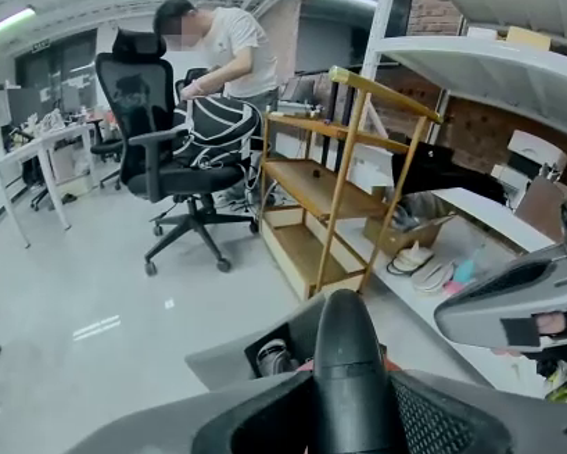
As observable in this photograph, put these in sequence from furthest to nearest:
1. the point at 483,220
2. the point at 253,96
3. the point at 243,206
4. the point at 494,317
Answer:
the point at 243,206 > the point at 253,96 > the point at 483,220 > the point at 494,317

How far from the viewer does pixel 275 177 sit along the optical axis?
889mm

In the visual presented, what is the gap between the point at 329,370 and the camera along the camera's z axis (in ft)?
0.28

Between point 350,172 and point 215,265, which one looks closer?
point 350,172

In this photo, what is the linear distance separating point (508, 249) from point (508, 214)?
675 mm

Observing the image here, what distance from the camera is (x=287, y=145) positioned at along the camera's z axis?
105.12 inches

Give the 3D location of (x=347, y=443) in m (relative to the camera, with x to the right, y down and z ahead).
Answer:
(0.020, 0.090, 0.057)

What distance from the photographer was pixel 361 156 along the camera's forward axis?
81.4 centimetres

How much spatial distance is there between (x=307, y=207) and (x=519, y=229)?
1.924ft

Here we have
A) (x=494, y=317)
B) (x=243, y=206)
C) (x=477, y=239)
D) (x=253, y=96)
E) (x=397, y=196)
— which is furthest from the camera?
(x=243, y=206)

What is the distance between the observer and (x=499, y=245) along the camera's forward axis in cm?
72.0

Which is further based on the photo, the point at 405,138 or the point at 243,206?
the point at 243,206

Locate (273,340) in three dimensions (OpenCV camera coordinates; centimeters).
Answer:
(-2.4, 18.7, 32.4)

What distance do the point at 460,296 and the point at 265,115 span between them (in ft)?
3.42

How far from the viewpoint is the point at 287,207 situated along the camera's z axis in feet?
4.18

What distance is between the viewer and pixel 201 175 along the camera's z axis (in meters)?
0.90

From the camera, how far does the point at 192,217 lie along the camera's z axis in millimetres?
1179

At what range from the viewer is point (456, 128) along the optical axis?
88.9cm

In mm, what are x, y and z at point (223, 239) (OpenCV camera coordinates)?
(-353, 68, 1282)

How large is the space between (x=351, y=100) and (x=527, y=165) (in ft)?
3.75

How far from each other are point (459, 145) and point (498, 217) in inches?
31.92

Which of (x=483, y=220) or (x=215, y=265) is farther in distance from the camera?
(x=215, y=265)

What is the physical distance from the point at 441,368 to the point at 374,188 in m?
0.82
